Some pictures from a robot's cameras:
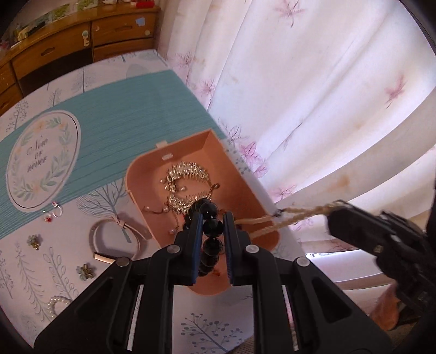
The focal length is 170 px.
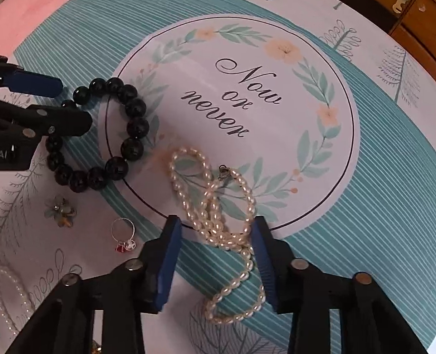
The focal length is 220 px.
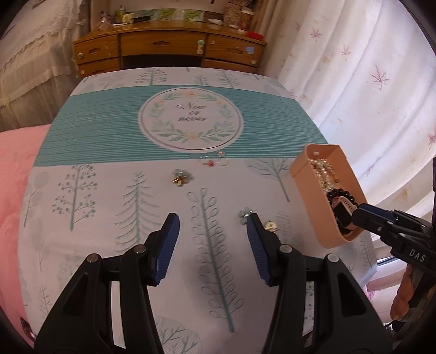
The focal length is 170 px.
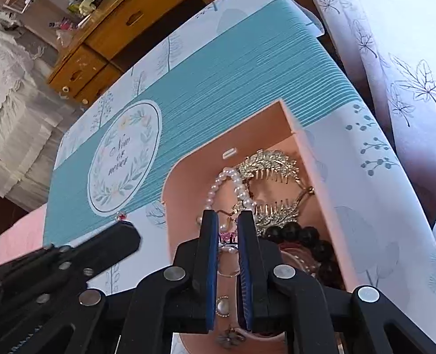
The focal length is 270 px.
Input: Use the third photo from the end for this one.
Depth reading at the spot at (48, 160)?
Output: 5.0 inches.
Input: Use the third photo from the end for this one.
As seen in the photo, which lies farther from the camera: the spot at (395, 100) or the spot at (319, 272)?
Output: The spot at (395, 100).
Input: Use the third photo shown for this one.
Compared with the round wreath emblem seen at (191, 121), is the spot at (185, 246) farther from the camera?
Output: No.
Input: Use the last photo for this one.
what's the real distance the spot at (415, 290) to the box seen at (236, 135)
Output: 7.4 inches.
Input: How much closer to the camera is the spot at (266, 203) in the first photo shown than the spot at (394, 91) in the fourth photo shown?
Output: 4.2 inches.
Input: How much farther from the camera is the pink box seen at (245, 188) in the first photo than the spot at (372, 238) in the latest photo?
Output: 1.6 inches.
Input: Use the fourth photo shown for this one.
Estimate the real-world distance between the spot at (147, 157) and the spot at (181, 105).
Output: 3.5 inches.
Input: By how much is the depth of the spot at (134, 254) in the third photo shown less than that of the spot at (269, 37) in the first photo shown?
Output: 6.1 inches.
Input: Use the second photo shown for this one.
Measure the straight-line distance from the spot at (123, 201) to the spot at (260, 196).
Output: 3.4 inches.
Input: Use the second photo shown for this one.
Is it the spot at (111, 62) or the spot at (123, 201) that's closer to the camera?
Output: The spot at (123, 201).
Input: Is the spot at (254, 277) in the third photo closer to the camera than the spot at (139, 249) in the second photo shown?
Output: No.
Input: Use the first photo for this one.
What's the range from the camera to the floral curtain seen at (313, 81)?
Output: 9.3 inches.
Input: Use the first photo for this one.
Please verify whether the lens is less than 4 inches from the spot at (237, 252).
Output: Yes.
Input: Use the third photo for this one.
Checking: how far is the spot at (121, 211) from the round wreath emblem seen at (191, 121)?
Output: 7.8 inches.
